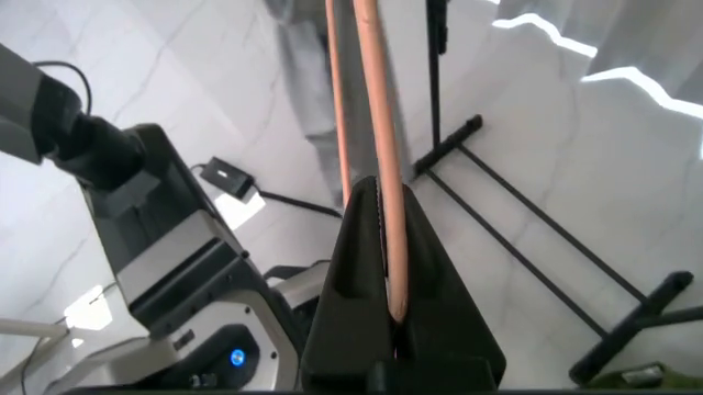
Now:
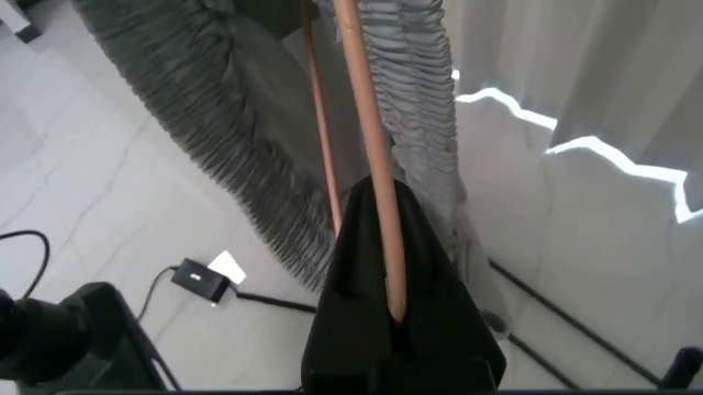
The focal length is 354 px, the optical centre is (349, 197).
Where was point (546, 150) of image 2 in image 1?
[581, 78]
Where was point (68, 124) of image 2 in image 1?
[103, 25]
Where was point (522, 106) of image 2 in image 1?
[562, 34]
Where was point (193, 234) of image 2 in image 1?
[222, 136]
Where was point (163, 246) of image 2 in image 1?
[193, 145]
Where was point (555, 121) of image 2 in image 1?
[595, 50]
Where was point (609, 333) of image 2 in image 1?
[606, 254]
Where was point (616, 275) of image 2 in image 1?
[625, 204]
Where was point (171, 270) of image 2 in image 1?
[200, 167]
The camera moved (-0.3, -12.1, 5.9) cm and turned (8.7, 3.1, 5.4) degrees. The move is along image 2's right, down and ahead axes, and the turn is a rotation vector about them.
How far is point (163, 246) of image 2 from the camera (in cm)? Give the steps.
Same point in image 1: (193, 145)
Lens distortion: small
With the camera's turn undone = (193, 145) rotated by (-8.7, -3.1, -5.4) degrees = (169, 214)
Parallax in y = 214 - 246 = -32 px
Pixels from centre = 214 - 197 = 17 px
Depth = (focal length * move down - pixels from centre * move ahead) / parallax = (354 * (-12.1) - 17 * 5.9) / (-32) = (-4283.4 - 100.3) / (-32) = -4383.7 / (-32) = 137.0 cm
